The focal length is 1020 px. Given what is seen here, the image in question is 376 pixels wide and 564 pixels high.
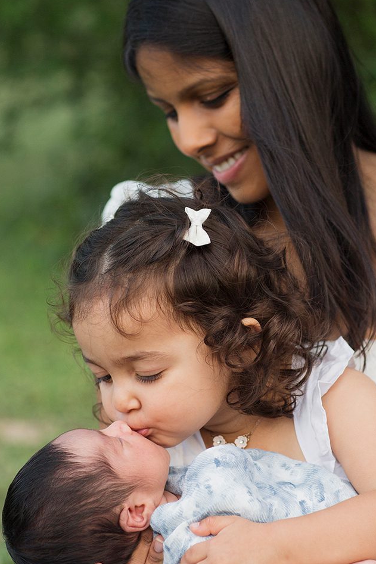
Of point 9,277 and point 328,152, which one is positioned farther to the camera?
point 9,277

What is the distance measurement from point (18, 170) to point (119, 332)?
48.2 ft

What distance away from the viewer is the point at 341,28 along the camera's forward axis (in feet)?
10.4

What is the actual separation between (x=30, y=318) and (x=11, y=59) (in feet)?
8.32

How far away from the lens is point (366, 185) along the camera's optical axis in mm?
3045

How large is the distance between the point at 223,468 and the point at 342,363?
42cm

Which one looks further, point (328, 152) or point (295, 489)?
point (328, 152)

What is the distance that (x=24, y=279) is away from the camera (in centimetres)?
964

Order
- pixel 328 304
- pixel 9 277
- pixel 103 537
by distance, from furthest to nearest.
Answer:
pixel 9 277
pixel 328 304
pixel 103 537

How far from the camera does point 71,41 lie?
9.05 m

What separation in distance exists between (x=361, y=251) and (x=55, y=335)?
87cm

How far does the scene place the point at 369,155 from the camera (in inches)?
125

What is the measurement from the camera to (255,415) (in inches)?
99.9

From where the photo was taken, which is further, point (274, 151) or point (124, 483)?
point (274, 151)

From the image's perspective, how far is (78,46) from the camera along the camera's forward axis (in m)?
9.06

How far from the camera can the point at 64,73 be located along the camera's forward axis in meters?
9.66

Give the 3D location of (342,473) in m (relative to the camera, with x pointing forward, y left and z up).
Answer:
(2.38, -0.36, -0.45)

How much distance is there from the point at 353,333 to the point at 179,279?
630mm

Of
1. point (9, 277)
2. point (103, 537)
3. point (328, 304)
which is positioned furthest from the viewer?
point (9, 277)

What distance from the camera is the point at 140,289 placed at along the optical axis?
7.64 feet

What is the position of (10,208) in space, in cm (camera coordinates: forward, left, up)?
(1302, 226, 93)

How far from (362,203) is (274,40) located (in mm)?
529

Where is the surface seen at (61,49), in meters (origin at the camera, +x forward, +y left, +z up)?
(9.14, 1.13, 2.07)
